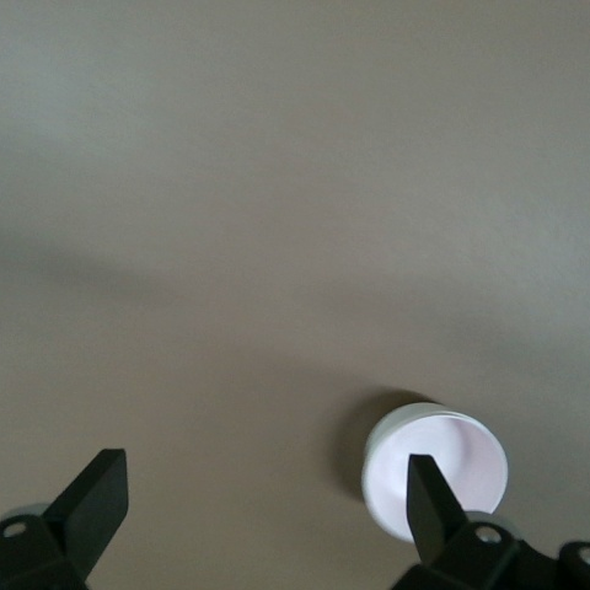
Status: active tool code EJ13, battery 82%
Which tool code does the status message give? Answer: The active tool code is EJ13.
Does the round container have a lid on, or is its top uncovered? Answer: Uncovered, no lid
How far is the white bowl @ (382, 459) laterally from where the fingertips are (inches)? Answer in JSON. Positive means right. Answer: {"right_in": 3.2}
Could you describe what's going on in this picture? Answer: Two black gripper fingers reach in from the bottom corners over a plain, greyish-beige surface. A round white container, like a cup or small bowl, sits at the lower right, partly hidden behind the right finger. The rest of the surface is bare apart from some soft shadows.
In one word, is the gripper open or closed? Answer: Open
